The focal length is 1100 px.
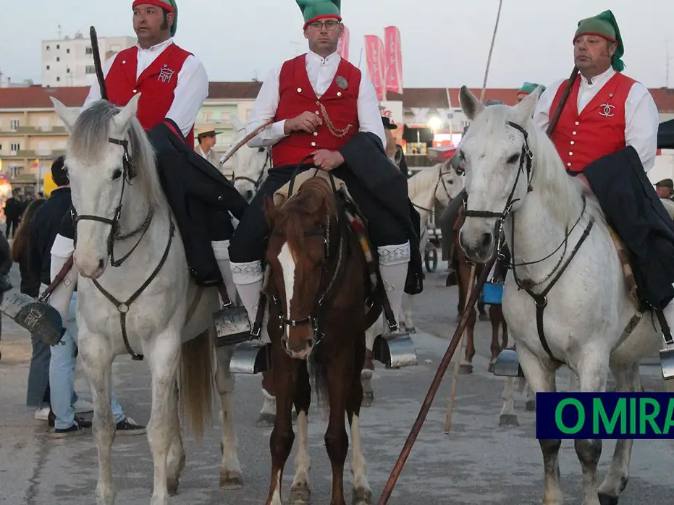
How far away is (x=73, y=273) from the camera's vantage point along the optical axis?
7.25 metres

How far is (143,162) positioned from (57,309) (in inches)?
57.9

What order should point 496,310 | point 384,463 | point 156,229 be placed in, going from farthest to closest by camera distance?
point 496,310, point 384,463, point 156,229

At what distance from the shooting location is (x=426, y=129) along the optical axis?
39942mm

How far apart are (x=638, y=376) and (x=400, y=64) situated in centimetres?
3308

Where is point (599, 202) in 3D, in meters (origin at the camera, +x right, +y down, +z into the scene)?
(1.62, -0.31, 6.82)

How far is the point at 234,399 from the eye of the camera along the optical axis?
453 inches

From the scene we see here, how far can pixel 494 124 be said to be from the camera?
5.95 m

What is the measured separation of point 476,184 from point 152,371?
2312mm

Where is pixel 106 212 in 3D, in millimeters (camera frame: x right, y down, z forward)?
(-1240, -216, 5957)

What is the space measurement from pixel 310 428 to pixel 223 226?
294cm

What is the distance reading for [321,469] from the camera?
26.9 feet

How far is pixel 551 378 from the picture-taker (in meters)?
6.62

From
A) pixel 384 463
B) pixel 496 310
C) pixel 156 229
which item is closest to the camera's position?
pixel 156 229

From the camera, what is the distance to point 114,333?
6.68 m

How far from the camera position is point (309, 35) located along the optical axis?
24.2 ft

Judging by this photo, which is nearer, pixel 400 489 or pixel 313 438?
pixel 400 489

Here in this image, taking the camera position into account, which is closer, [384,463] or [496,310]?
[384,463]

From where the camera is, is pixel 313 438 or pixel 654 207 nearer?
pixel 654 207

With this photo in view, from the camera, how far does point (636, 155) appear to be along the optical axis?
266 inches

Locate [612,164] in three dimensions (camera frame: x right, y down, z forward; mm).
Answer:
(1691, -539, 6751)

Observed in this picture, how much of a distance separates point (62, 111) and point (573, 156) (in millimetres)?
3210

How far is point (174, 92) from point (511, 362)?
9.40 ft
